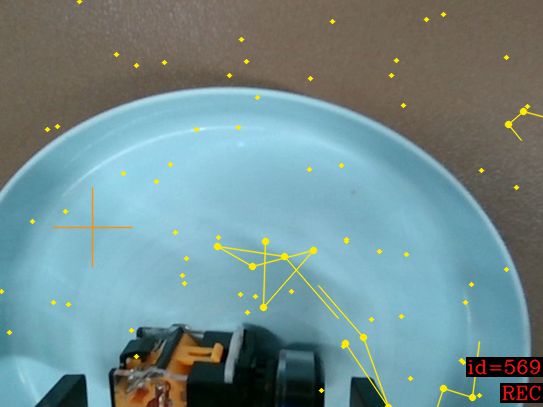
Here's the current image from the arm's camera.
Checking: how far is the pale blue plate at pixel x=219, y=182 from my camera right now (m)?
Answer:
Around 0.142 m.
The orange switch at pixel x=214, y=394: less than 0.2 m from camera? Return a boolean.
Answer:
true
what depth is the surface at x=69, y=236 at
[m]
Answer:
The depth is 0.146 m.
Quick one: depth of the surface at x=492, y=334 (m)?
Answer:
It's about 0.145 m away.
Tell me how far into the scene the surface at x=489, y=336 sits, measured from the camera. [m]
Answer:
Depth: 0.146 m.
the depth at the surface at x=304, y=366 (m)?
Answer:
0.140 m or so.
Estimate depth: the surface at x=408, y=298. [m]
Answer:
The depth is 0.151 m.
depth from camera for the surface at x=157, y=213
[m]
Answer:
The surface at x=157, y=213 sits about 0.146 m away.
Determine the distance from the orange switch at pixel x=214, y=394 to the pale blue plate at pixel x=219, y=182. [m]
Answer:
I'd say 0.066 m.
